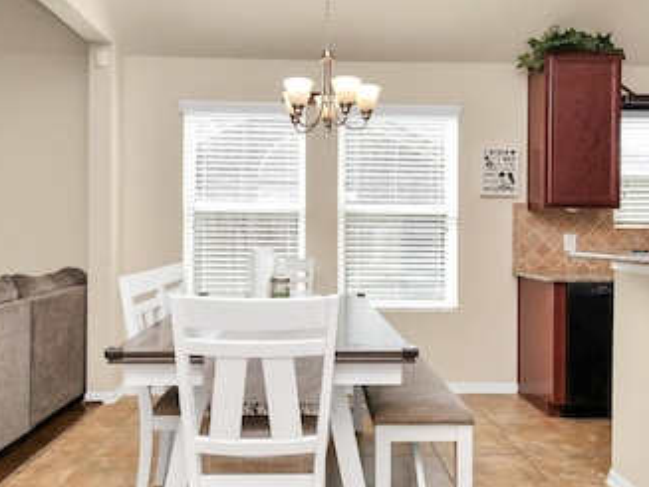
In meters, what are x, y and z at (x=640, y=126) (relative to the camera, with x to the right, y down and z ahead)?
(2.29, -0.85, 4.25)

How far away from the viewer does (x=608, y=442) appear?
328 centimetres

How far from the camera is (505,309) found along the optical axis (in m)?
4.23

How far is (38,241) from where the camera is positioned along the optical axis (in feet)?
14.4

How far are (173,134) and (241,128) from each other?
0.48m

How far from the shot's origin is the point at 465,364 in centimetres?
424

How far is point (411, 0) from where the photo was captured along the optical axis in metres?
3.72

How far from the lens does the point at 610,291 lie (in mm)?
3601

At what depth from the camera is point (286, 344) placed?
5.25ft

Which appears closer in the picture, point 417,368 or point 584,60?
point 417,368

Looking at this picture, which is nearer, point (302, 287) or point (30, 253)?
point (302, 287)

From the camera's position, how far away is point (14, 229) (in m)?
4.39

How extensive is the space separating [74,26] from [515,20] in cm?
282

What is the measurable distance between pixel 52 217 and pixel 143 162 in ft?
2.93

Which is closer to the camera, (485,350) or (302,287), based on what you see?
(302,287)

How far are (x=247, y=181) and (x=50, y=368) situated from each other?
1726 millimetres

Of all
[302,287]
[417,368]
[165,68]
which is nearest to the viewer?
[417,368]

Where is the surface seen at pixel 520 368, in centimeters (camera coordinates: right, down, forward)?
(140, 89, 421)

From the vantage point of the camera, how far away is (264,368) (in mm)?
1654

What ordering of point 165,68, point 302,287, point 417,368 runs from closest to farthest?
point 417,368 → point 302,287 → point 165,68

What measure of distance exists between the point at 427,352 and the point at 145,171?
2.38 metres

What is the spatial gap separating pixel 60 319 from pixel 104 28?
185 centimetres

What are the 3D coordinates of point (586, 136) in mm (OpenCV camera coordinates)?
(1705, -699, 3819)
